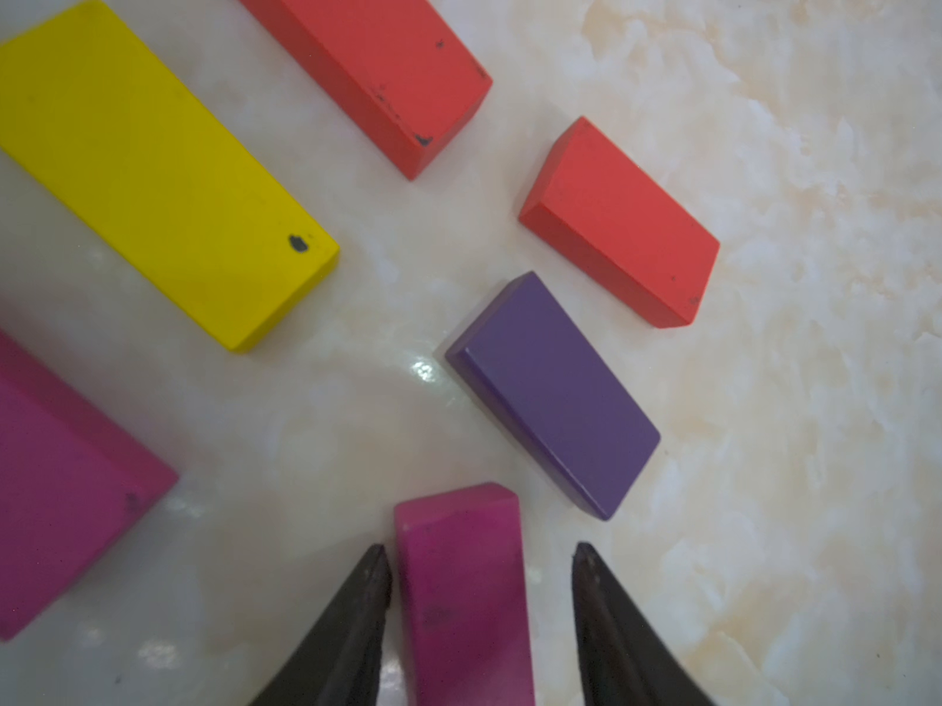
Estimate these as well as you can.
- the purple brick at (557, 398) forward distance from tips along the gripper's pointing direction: 0.022 metres.
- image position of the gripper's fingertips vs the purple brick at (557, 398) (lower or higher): Lower.
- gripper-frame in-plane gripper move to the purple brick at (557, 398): Right: 0.019 metres / up: 0.031 metres.
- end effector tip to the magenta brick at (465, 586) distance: 0.012 metres.
